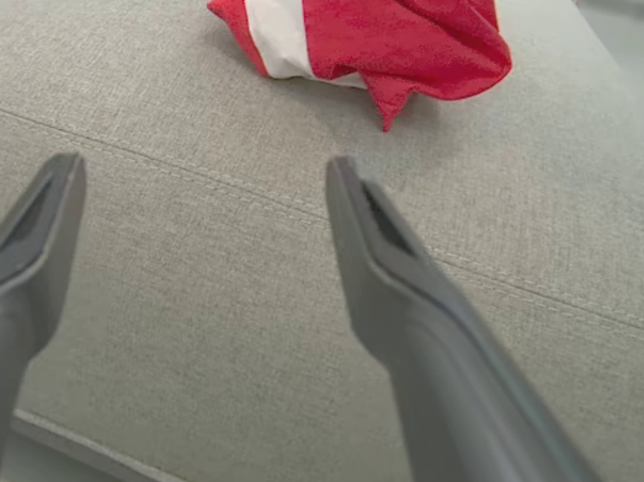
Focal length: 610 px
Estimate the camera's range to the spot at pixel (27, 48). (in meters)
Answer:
Roughly 0.324 meters from the viewpoint.
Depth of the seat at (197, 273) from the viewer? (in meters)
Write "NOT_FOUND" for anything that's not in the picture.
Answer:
Maybe 0.310 meters.
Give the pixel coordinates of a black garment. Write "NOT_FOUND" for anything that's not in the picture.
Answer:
NOT_FOUND
